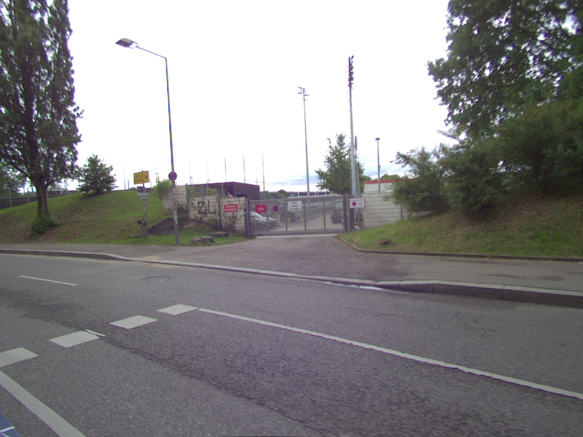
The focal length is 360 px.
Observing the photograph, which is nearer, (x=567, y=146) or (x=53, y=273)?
(x=53, y=273)

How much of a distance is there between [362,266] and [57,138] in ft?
88.2

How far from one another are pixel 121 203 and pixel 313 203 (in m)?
15.1

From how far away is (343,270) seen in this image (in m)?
8.66

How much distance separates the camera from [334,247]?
41.1ft

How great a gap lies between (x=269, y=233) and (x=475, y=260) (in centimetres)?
1203

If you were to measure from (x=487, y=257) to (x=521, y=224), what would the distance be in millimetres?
1838

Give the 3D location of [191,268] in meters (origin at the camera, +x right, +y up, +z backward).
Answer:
(-2.70, -1.32, -9.59)

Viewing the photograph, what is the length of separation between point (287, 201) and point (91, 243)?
10398mm

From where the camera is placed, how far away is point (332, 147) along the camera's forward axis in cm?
7091

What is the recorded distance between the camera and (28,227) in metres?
26.2

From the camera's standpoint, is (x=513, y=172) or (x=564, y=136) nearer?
(x=564, y=136)

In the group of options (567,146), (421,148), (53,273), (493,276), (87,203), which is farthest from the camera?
(87,203)

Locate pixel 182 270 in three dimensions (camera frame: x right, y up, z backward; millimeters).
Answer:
(-2909, -1335, -9510)

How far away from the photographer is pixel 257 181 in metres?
45.7

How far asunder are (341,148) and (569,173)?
59.4 m

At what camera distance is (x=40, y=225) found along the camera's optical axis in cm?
2372

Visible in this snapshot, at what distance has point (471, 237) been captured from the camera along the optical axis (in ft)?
33.5

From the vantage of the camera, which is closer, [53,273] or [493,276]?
[493,276]

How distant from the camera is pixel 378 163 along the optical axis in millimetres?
24419

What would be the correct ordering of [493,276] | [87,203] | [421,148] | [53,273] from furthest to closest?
[87,203], [421,148], [53,273], [493,276]

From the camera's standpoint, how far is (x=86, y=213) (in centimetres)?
2513

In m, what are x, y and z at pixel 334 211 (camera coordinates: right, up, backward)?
(2.17, 0.37, -18.91)
